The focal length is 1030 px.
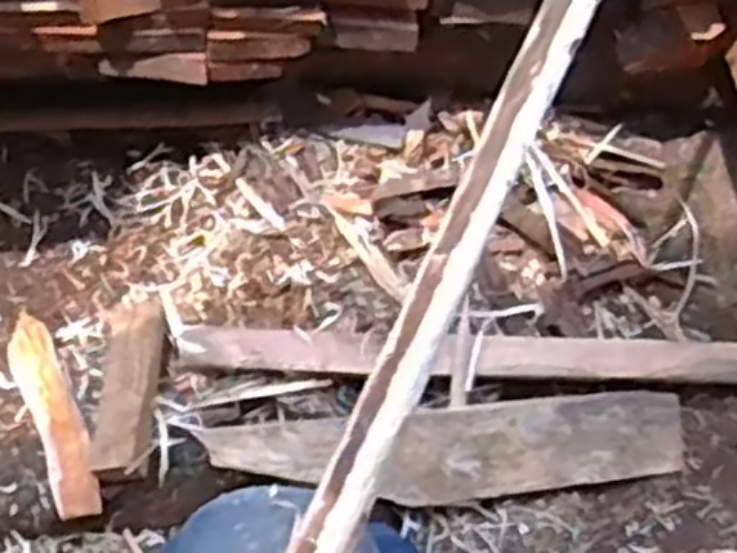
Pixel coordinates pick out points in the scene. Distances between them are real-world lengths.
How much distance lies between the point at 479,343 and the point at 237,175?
1.229 feet

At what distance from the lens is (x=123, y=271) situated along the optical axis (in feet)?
4.278

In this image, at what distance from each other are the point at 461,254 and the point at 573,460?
88.0cm

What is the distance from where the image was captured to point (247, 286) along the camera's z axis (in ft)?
4.226

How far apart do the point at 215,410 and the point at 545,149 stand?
57.0 cm

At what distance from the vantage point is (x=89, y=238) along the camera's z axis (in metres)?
1.311

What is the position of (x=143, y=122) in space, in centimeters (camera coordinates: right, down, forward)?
(-29.0, -19.9, 132.6)

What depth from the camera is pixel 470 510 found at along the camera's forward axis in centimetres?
128.8

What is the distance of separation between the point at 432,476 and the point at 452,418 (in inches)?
2.95

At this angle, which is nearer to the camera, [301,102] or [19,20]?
[19,20]

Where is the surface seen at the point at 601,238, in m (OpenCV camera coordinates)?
(0.320, -0.052, 1.422)

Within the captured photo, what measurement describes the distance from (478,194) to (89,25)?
0.744 m

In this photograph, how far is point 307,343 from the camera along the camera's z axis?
1262mm

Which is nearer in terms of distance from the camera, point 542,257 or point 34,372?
point 34,372

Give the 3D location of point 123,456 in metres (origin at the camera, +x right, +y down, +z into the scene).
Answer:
(-0.273, 0.201, 1.142)

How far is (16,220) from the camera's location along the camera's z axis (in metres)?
1.297

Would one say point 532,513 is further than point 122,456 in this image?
Yes

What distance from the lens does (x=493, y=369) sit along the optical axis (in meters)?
1.290

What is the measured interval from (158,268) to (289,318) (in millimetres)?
182

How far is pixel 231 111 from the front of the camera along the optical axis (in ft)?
4.404

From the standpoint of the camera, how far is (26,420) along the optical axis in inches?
46.76
